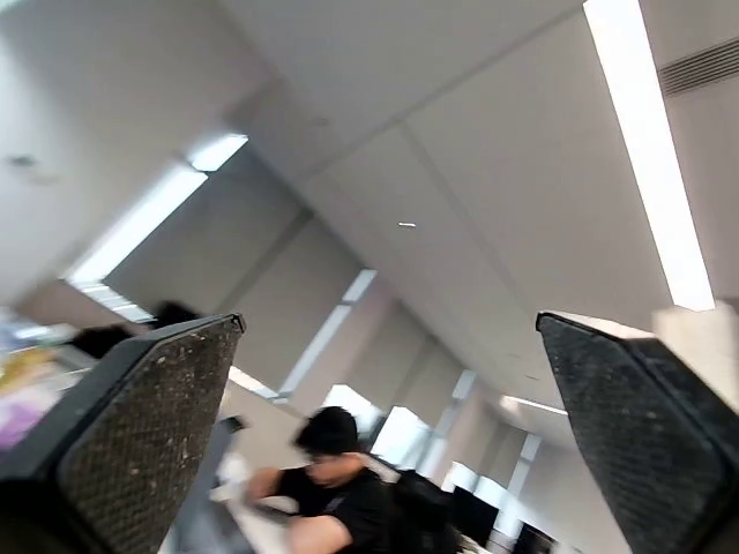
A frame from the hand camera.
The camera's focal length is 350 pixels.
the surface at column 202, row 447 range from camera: 7.7cm
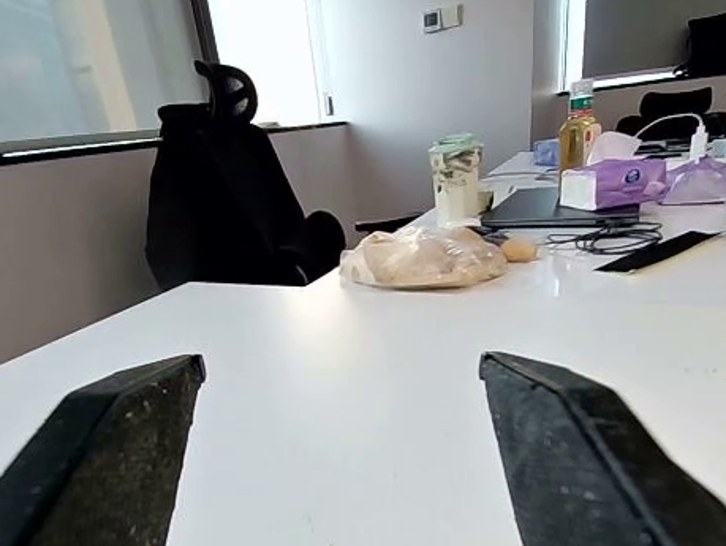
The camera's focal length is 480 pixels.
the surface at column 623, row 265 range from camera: 58.5cm
